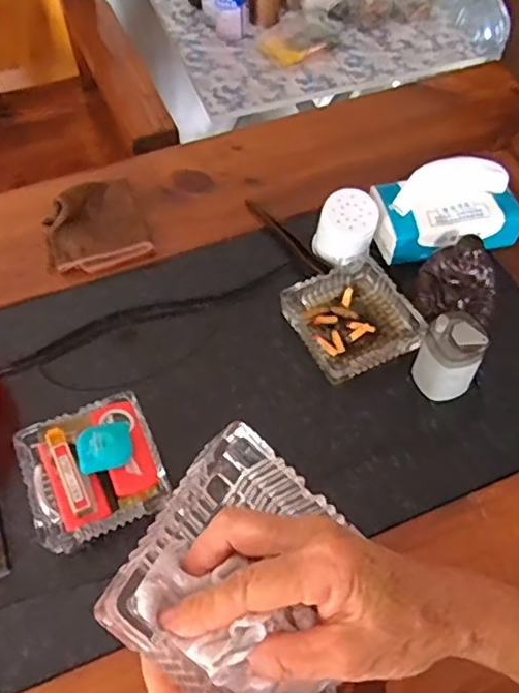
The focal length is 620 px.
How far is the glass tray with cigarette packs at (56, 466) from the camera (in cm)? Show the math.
Endpoints: (27, 496), (157, 448)
True size ≈ 13.1 cm
Size in pixels = √((157 - 27)² + (496 - 448)²) = 139 px
Distance = focal length × true size / size in pixels = 620 × 13.1 / 139 = 58.4 cm
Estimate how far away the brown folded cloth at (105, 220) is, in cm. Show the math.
Endpoints: (46, 243), (143, 214)
True size ≈ 12.4 cm
Size in pixels = √((143 - 46)² + (243 - 214)²) = 101 px
Distance = focal length × true size / size in pixels = 620 × 12.4 / 101 = 76.1 cm
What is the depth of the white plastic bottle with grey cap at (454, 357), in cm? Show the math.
Endpoints: (468, 314), (430, 400)
True size ≈ 9.4 cm
Size in pixels = √((468 - 430)² + (400 - 314)²) = 94 px
Distance = focal length × true size / size in pixels = 620 × 9.4 / 94 = 62.0 cm
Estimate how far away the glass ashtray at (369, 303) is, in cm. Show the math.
Endpoints: (302, 341), (404, 296)
True size ≈ 12.4 cm
Size in pixels = √((404 - 302)² + (341 - 296)²) = 111 px
Distance = focal length × true size / size in pixels = 620 × 12.4 / 111 = 69.3 cm
